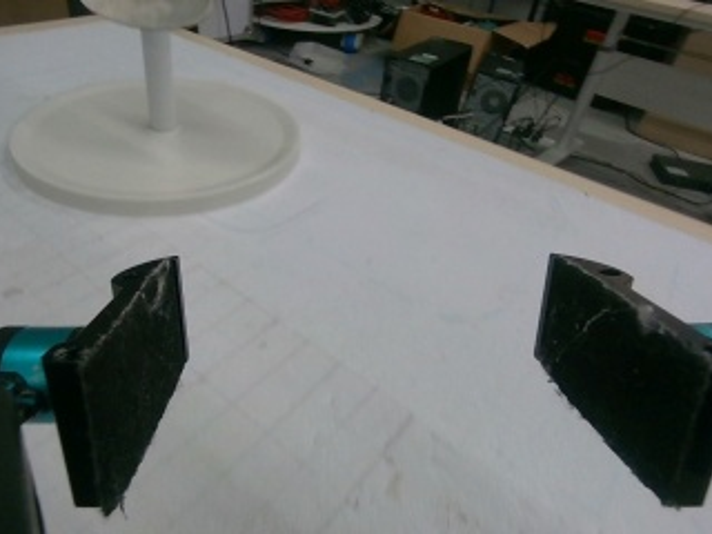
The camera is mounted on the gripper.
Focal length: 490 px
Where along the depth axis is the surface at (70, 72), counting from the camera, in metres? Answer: 0.444
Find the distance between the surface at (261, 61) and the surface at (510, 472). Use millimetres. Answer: 490
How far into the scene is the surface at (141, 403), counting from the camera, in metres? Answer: 0.078
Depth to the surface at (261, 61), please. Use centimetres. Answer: 53.3
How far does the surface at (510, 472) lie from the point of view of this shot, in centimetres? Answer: 19.3
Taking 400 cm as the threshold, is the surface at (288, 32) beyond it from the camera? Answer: No
